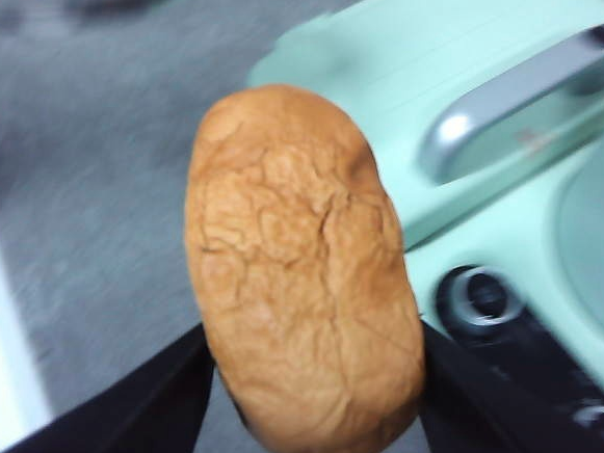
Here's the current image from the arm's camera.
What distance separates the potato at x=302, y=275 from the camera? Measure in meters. 0.095m
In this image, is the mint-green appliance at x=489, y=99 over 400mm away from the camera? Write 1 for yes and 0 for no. 0
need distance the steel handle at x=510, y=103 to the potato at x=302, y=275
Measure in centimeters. 19.4cm
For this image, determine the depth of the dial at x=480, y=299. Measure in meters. 0.244m
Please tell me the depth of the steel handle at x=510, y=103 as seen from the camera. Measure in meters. 0.239m
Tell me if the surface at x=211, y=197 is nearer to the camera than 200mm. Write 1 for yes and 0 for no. 1
